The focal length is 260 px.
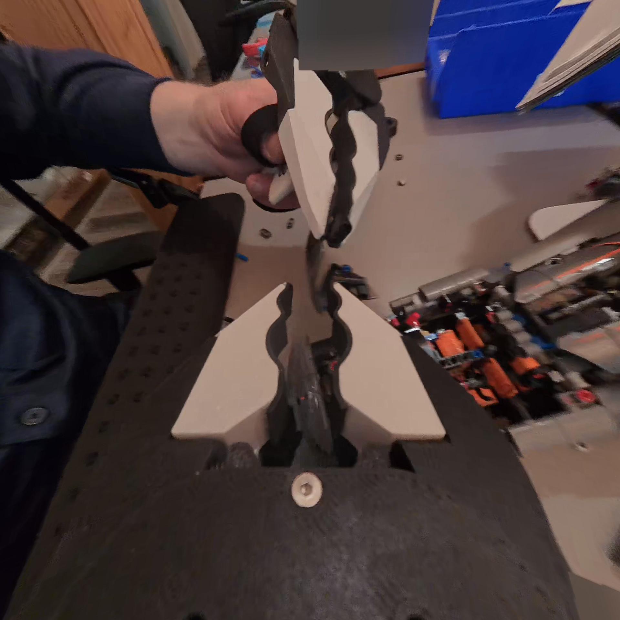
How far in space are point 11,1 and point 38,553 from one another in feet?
2.35

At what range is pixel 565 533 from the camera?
14.9 cm

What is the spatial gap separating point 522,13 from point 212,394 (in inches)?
29.13

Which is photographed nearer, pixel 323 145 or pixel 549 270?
pixel 323 145

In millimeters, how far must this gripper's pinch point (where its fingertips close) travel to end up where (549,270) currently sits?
150

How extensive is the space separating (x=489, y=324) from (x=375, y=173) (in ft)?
0.45

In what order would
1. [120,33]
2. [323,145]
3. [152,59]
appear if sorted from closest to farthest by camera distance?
1. [323,145]
2. [120,33]
3. [152,59]

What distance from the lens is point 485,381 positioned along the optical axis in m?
0.16

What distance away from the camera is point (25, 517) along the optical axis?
21.4cm

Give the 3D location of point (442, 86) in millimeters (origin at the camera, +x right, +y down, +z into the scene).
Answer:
(194, -325, 379)

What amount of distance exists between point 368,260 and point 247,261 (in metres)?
0.14

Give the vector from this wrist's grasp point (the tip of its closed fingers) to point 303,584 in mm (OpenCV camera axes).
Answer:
(-2, 56, -114)

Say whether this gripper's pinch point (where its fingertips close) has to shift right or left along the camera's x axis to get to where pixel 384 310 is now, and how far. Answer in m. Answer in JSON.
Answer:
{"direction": "right", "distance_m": 0.071}

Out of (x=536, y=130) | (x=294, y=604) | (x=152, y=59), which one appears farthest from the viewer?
(x=152, y=59)

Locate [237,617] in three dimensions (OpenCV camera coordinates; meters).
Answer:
(-0.010, 0.043, 0.036)

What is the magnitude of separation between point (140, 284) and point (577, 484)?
2.368 ft

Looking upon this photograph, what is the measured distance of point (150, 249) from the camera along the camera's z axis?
496 millimetres

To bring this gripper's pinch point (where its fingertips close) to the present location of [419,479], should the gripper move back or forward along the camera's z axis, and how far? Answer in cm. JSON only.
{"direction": "back", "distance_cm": 10.1}

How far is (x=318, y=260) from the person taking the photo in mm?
189

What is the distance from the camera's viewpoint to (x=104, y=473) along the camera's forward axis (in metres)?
0.06

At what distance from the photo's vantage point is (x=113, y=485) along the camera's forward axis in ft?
0.17

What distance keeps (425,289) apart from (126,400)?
0.850 feet

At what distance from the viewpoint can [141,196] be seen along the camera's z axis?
2.132 feet

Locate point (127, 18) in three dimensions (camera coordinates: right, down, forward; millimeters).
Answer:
(-325, -518, 462)

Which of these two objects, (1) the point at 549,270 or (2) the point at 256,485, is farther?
(1) the point at 549,270

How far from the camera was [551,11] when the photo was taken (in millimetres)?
435

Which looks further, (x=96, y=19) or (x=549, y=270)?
(x=96, y=19)
